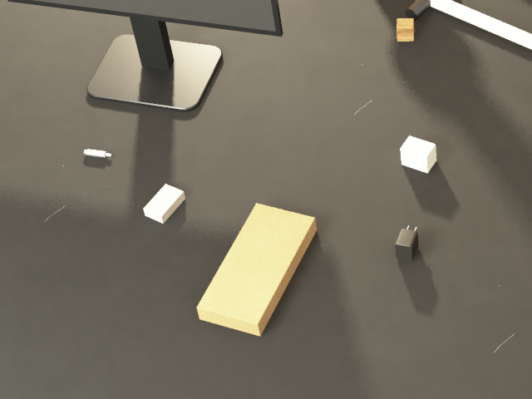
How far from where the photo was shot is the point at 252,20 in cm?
263.0

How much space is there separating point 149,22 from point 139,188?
1.022ft

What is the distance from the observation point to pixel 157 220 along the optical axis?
8.437 ft

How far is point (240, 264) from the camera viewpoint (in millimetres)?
2445

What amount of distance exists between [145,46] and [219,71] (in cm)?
14.2

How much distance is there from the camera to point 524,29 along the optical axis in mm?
2778

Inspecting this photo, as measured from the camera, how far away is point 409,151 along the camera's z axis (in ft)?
8.380

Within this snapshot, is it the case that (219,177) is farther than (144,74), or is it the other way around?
(144,74)

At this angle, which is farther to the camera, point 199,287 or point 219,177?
point 219,177

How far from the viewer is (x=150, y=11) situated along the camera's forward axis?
269.4 centimetres

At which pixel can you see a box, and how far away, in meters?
[257,269], 2.434 meters

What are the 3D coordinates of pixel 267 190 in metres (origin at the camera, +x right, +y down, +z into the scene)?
(0.002, -0.015, 2.589)

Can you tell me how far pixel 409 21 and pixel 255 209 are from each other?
511mm

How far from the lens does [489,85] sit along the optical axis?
8.835 ft

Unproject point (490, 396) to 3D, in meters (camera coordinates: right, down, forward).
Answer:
(0.330, 0.289, 2.256)

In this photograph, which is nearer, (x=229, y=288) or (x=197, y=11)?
(x=229, y=288)

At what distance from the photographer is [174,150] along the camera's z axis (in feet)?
8.799

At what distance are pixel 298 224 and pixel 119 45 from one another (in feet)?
1.970
